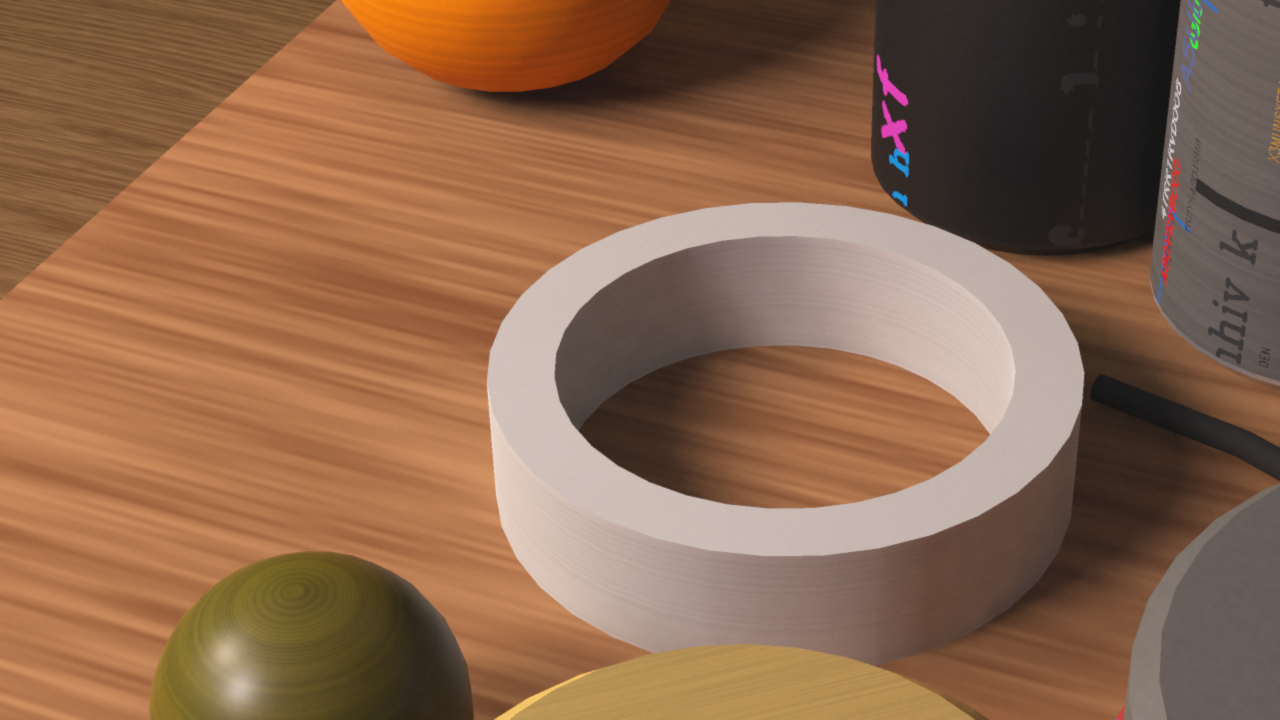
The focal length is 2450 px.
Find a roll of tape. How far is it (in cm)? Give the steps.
Location: (786, 559)
Edges: (489, 413), (1077, 448)
Size in pixels = sqrt((1077 - 489)^2 + (448 - 413)^2) = 589 px
Physical size ≈ 9.4 cm
Distance from the camera = focal length * physical size / size in pixels = 2450 * 9.4 / 589 = 39.1 cm
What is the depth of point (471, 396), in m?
0.440
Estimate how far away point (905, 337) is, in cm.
43.8
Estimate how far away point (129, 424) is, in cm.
43.6
